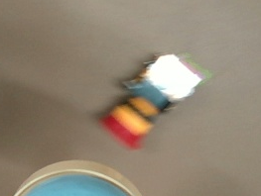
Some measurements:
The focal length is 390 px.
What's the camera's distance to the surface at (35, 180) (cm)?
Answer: Depth: 14.8 cm.
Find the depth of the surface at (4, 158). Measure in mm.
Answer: Approximately 329 mm.
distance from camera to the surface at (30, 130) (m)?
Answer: It's about 0.326 m away.
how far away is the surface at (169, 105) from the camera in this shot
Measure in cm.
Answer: I'd say 30.8 cm.
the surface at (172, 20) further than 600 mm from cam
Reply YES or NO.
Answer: NO
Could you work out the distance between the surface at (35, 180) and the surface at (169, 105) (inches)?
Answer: Around 6.9 in.
